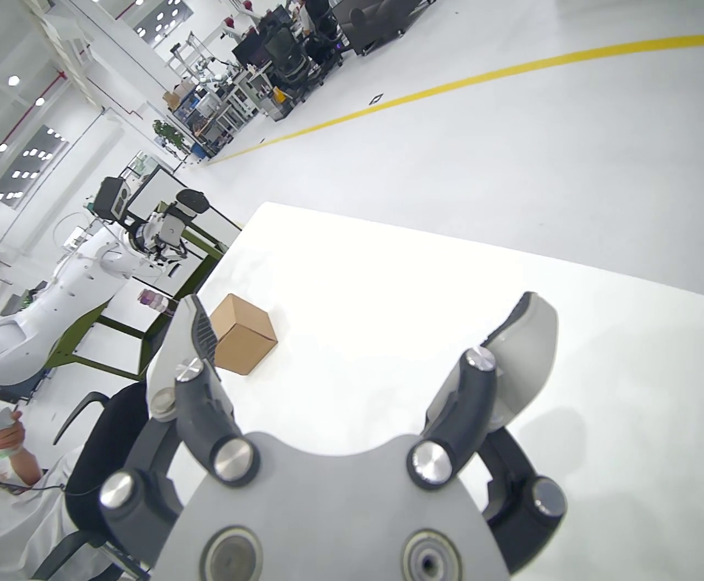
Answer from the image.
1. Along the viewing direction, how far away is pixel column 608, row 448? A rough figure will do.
approximately 6 in
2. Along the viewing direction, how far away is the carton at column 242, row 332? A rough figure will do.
approximately 15 in
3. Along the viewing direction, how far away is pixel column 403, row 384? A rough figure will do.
approximately 10 in
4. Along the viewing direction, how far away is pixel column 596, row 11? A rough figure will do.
approximately 45 in
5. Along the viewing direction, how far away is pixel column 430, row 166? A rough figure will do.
approximately 50 in
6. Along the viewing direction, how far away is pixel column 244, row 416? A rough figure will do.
approximately 15 in
